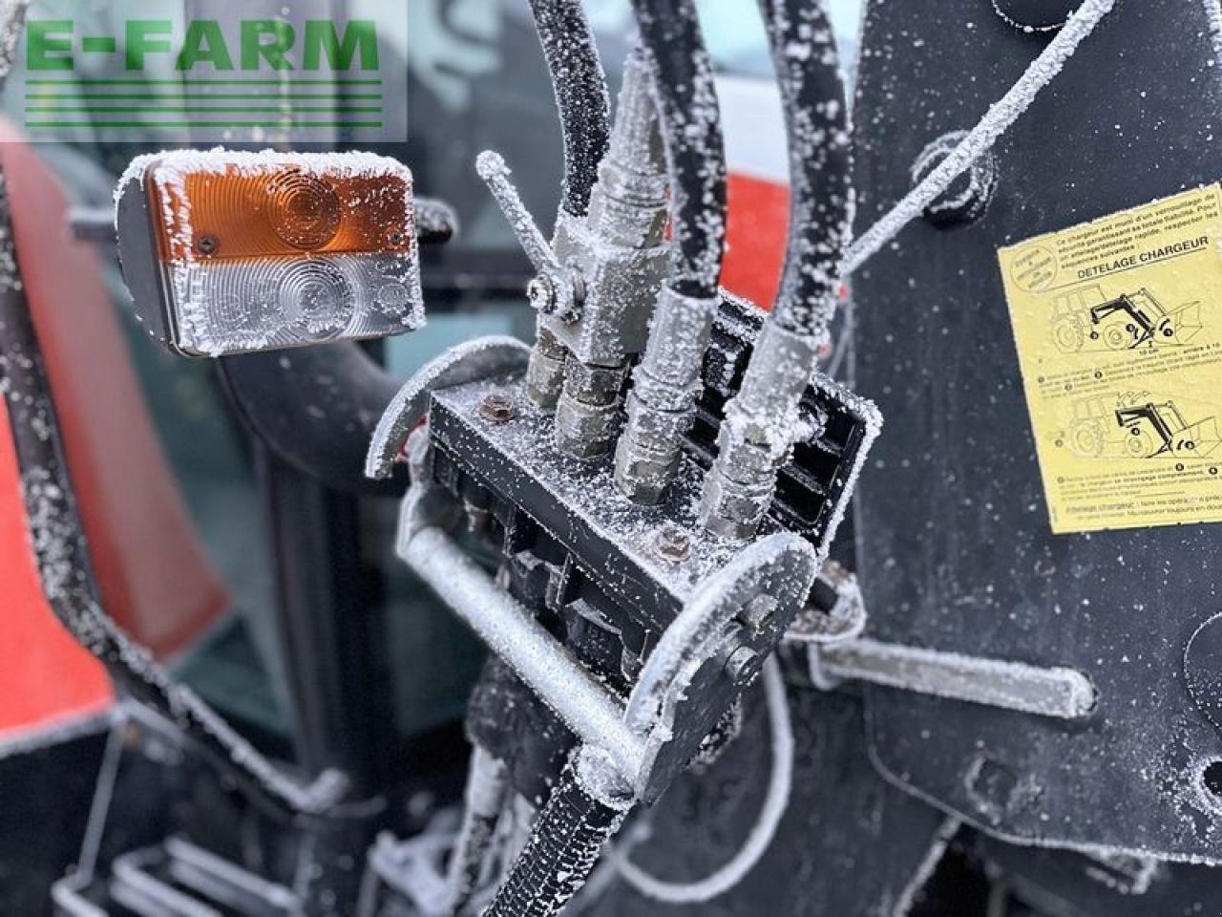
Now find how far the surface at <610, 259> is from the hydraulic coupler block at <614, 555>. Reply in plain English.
The segment joining the hydraulic coupler block at <614, 555> and the surface at <610, 259> has a length of 15.1cm.
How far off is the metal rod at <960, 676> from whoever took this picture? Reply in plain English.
The metal rod at <960, 676> appears at a camera distance of 91.2cm.
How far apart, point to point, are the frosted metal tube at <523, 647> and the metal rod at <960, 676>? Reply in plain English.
As the crow flies, the frosted metal tube at <523, 647> to the metal rod at <960, 676> is 30.5cm.
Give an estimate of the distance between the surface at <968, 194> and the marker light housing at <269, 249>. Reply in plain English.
The direct distance between the surface at <968, 194> and the marker light housing at <269, 249> works out to 41.7cm.
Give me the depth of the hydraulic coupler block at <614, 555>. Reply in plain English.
The camera is separated from the hydraulic coupler block at <614, 555> by 72.0cm.
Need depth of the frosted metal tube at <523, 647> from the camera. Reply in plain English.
Seen from the camera, the frosted metal tube at <523, 647> lies at a depth of 78.7cm.
